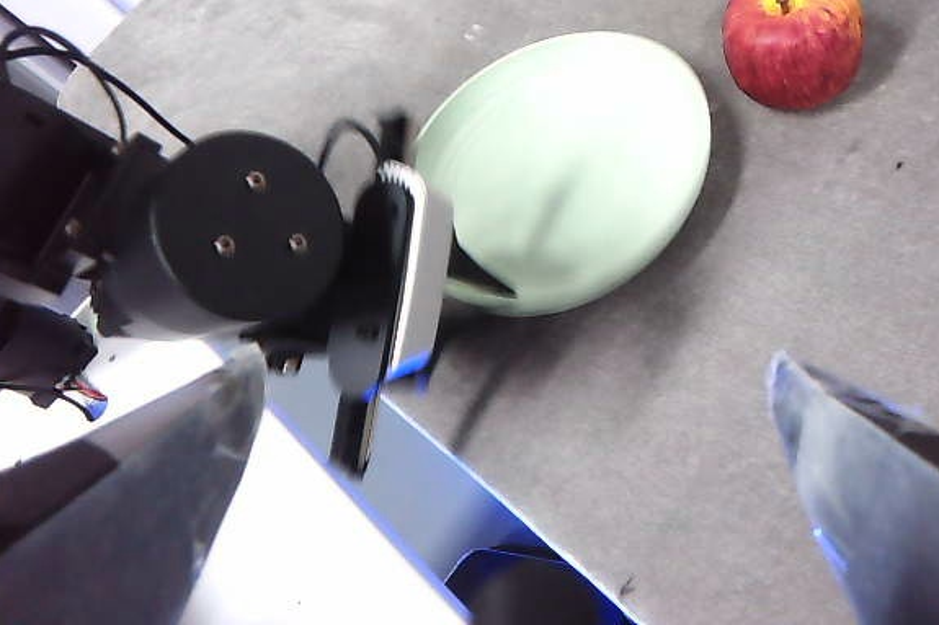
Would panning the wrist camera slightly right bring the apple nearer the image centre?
Yes.
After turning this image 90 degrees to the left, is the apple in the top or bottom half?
Top.
